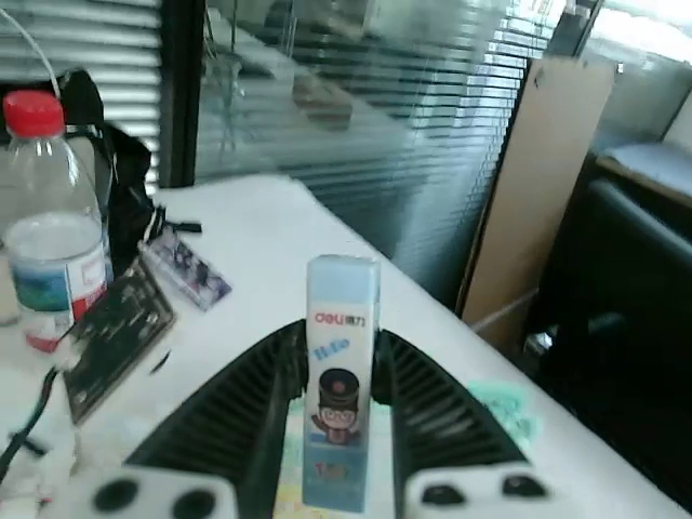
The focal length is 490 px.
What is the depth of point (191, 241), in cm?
60.2
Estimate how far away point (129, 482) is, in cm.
7.4
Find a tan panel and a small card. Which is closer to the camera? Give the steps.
Tan panel: pixel (547, 184), depth ≈ 121.3 cm
Small card: pixel (184, 270), depth ≈ 52.1 cm
Compare the depths: 52.1 < 121.3
Answer: small card
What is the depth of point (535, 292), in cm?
146.2
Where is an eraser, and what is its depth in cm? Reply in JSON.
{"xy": [341, 292], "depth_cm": 12.5}
